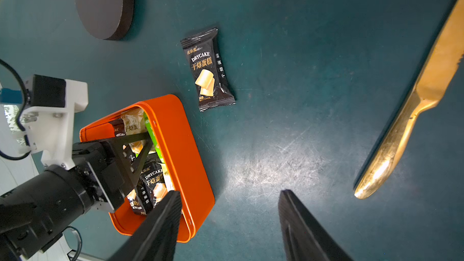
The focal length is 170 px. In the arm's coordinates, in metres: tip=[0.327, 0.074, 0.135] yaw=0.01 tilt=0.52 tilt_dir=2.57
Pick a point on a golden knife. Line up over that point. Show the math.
Golden knife: at (412, 103)
Spot straight below the gripper: (273, 133)
Error right in the picture: about 0.114 m
Error up in the picture: about 0.044 m
Picture right, in the arm's axes = (cos(yaw), sin(yaw)) = (cos(0.01), sin(0.01)) = (1.000, 0.010)
Picture up, in the arm's axes = (-sin(yaw), cos(yaw)) = (-0.010, 1.000)
Move = error right * picture right + error up * picture up = 0.114 * (1.000, 0.010) + 0.044 * (-0.010, 1.000) = (0.114, 0.045) m
New position = tip + move = (0.327, 0.074) + (0.114, 0.045) = (0.441, 0.119) m
Length of the move = sqrt(0.114^2 + 0.045^2) = 0.123 m
Lined up before moving (within 0.02 m)? 0.123 >= 0.02, so no
